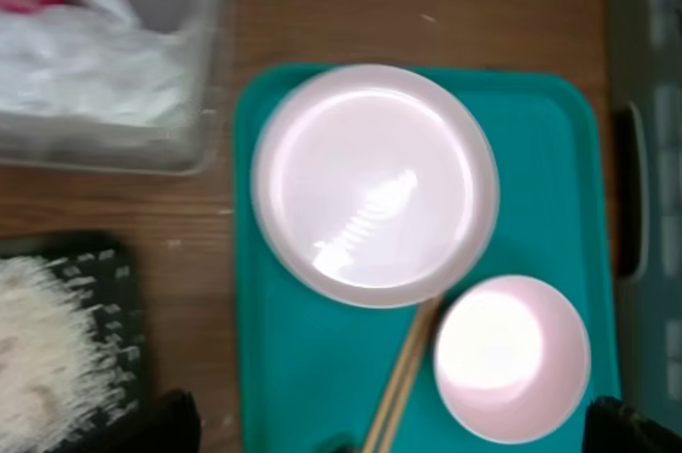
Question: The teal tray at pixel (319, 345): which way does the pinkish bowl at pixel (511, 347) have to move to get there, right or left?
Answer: left

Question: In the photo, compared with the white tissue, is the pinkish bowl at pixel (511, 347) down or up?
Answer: down

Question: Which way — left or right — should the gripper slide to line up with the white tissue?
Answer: left

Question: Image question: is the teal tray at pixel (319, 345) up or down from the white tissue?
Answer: down

